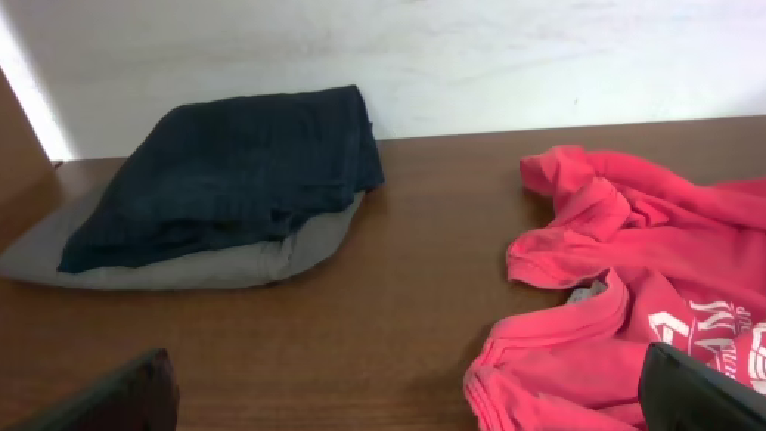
Prompt: If you kept only the pixel columns with index below width / 2, would the dark blue garment at (244, 164) still be visible?
Response: yes

Prompt: To look directly at the red cloth at (737, 264), should a person sharing the camera's viewpoint turn right or left?
Response: right

